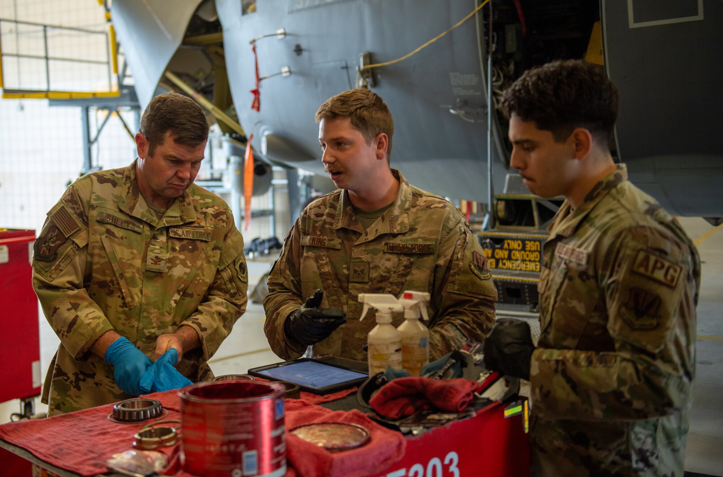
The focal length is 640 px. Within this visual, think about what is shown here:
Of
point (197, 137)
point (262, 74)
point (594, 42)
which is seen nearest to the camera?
point (197, 137)

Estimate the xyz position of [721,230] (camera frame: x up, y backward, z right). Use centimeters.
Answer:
(17, -1366, 775)

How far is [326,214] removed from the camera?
243cm

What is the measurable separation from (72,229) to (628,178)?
3.89m

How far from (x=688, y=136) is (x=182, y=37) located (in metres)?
5.11

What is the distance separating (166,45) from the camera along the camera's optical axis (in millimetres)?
7000

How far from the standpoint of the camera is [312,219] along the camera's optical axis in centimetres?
245

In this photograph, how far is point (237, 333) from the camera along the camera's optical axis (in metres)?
6.53

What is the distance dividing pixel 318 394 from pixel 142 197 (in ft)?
3.60

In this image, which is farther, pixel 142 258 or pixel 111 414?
pixel 142 258

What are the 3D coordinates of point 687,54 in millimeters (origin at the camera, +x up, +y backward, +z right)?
(1104, -3799, 1947)

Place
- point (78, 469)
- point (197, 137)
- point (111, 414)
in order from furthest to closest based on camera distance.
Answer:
1. point (197, 137)
2. point (111, 414)
3. point (78, 469)

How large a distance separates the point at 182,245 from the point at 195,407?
1.25 metres

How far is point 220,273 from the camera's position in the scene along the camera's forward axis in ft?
7.84

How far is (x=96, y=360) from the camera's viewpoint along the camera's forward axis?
2.19 meters

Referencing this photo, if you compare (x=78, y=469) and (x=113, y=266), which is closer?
(x=78, y=469)

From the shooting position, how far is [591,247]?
57.4 inches

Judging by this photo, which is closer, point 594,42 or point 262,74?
point 594,42

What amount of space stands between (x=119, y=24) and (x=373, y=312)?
657 cm

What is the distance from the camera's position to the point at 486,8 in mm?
4871

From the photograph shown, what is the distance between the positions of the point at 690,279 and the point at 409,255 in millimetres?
1057

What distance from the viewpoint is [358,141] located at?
224 cm

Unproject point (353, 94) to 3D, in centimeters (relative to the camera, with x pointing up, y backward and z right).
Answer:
(52, -228, -3)
